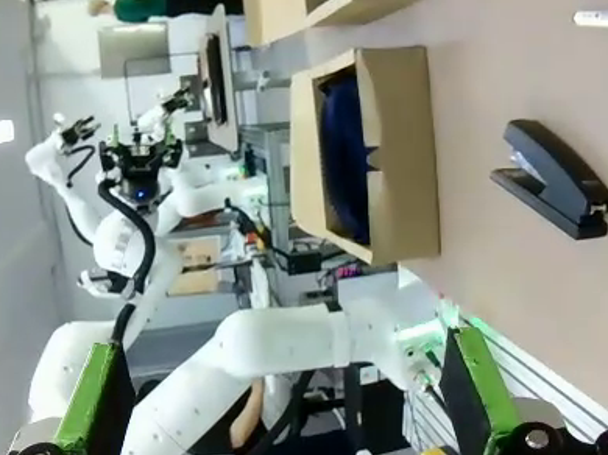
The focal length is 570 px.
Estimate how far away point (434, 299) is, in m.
0.940
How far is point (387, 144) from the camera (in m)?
0.601
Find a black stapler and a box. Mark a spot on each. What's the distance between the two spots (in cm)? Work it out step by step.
Black stapler: at (554, 181), depth: about 37.4 cm
Box: at (395, 84), depth: about 59.7 cm
Gap in the image plane: about 13.1 cm
Depth gap = 59.7 - 37.4 = 22.3 cm
Distance = sqrt(gap in the image plane^2 + depth gap^2) = sqrt(13.1^2 + 22.3^2) = 25.9 cm
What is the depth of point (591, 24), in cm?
33.5
